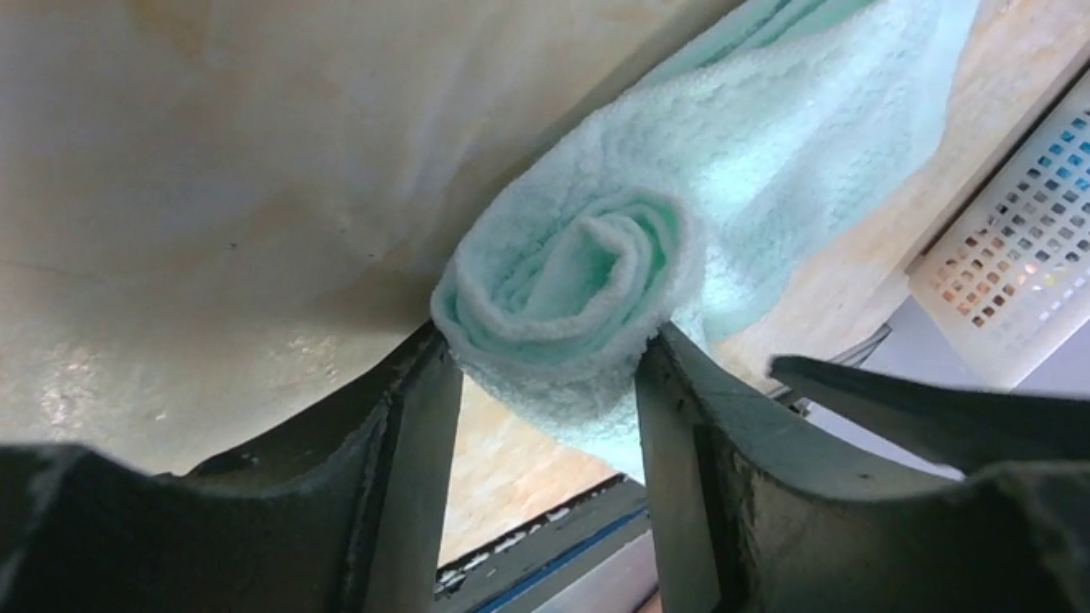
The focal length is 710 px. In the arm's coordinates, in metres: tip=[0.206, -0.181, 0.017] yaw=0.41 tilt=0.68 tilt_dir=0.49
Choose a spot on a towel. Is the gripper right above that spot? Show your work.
Towel: at (660, 225)
Where the gripper would land: (542, 327)
Gap right in the image ≈ 0.022 m
Gap up in the image ≈ 0.023 m
Image right, in the arm's axes = (cos(yaw), sin(yaw)) = (cos(0.41), sin(0.41)) = (0.917, 0.399)
Image up, in the arm's axes = (-sin(yaw), cos(yaw)) = (-0.399, 0.917)
Move = gap right × image right + gap up × image up = 0.022 × (0.917, 0.399) + 0.023 × (-0.399, 0.917) = (0.011, 0.030) m
New position = tip + move = (0.206, -0.181) + (0.011, 0.030) = (0.217, -0.151) m
Length of the move = √(0.011² + 0.030²) = 0.032 m
Lined up (within 0.02 m)? 0.032 ≥ 0.02, so no
